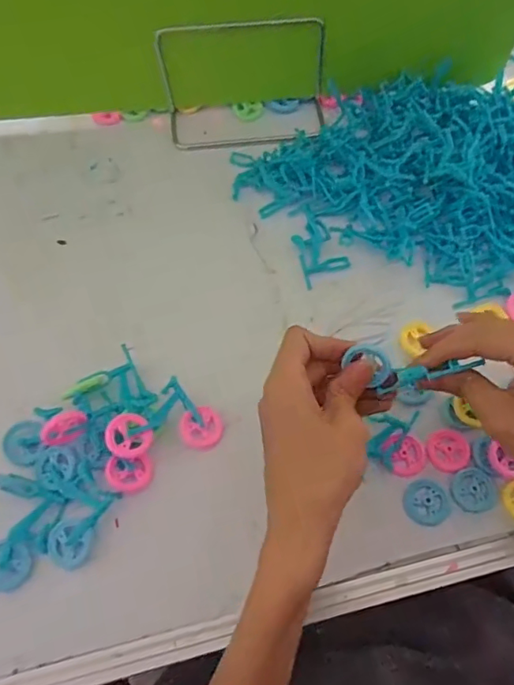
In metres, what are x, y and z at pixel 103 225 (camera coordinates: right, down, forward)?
(-0.134, -0.102, 0.462)

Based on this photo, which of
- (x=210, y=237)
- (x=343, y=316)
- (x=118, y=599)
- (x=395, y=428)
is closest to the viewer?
(x=118, y=599)

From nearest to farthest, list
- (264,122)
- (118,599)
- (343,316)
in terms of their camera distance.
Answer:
(118,599), (343,316), (264,122)

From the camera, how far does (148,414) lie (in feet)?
1.169

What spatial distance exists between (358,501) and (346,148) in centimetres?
30.6

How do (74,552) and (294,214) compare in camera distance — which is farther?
(294,214)

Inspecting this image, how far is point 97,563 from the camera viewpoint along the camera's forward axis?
33.2 centimetres

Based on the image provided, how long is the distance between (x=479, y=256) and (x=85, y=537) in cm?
36.5

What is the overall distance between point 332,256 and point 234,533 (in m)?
0.234

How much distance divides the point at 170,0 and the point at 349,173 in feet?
0.956

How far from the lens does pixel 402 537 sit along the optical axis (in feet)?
1.083

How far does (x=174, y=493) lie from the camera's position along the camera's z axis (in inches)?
13.77

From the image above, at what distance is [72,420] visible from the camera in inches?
13.82

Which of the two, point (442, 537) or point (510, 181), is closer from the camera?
point (442, 537)

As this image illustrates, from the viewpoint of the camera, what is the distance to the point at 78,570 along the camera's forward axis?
1.076 ft

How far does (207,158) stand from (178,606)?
381mm

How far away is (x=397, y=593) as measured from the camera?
0.316 metres

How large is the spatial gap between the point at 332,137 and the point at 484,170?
0.138 m

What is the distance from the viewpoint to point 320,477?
0.876ft

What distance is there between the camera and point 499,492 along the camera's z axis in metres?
0.338

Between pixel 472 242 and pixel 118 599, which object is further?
pixel 472 242

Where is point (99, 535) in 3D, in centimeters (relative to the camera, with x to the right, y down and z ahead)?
(-10.0, 12.3, 33.4)

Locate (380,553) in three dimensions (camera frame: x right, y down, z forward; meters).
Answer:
(0.080, 0.137, 0.327)
